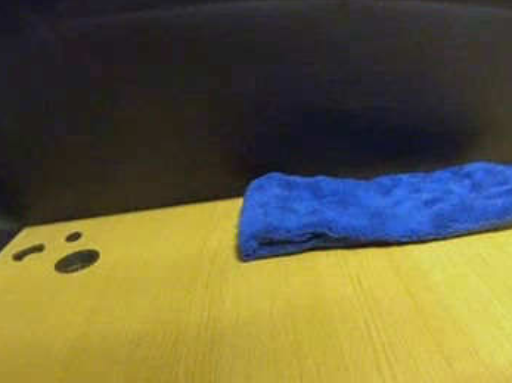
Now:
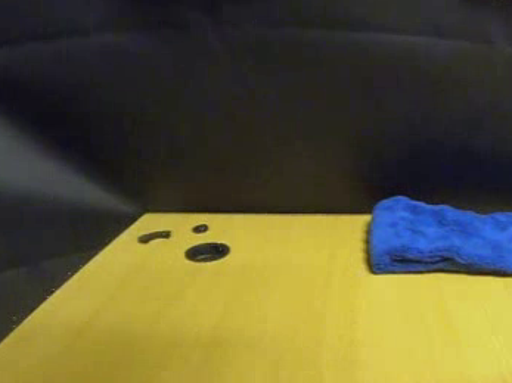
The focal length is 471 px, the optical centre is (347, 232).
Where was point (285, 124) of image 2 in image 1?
[137, 114]
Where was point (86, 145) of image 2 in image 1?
out of view
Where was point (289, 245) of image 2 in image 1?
[159, 241]
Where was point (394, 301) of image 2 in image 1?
[265, 287]
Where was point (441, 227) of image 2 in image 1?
[317, 200]
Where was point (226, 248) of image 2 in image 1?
[96, 253]
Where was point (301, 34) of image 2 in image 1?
[138, 17]
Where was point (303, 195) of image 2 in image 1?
[172, 186]
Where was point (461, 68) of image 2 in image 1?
[313, 28]
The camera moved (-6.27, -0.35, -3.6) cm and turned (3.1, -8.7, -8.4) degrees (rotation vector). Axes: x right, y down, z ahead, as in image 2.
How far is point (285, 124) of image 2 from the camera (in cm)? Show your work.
In image 1: (137, 114)
Lens distortion: too large to triangulate
Estimated depth ≈ 55.4 cm
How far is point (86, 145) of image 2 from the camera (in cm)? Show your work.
In image 1: out of view, so can't triangulate
Estimated depth ≈ 55.5 cm
